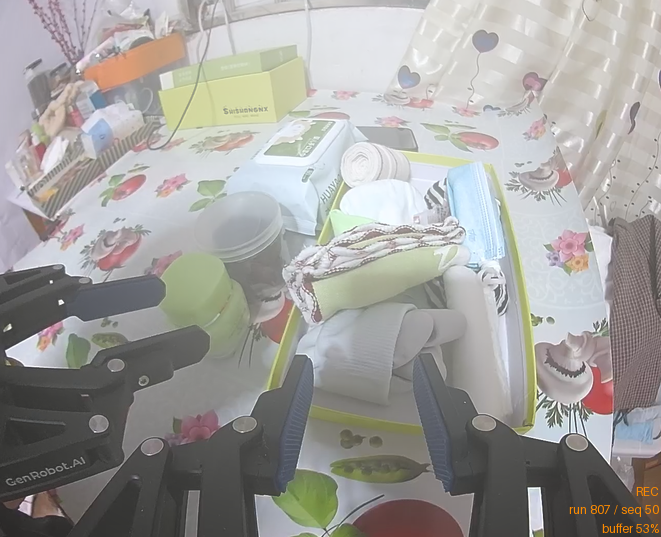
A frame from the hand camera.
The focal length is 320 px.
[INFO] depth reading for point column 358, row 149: 27.4 cm
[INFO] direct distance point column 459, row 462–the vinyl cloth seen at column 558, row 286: 23.5 cm
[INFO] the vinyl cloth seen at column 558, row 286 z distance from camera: 22.5 cm
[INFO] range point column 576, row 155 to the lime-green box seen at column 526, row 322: 50.9 cm
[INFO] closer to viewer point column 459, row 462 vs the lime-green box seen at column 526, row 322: point column 459, row 462
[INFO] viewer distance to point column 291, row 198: 26.2 cm
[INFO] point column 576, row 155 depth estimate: 45.0 cm
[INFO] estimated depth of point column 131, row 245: 31.9 cm
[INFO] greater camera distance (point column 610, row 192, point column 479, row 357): point column 610, row 192
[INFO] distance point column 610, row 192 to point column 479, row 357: 62.5 cm
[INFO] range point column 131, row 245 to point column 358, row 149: 27.4 cm
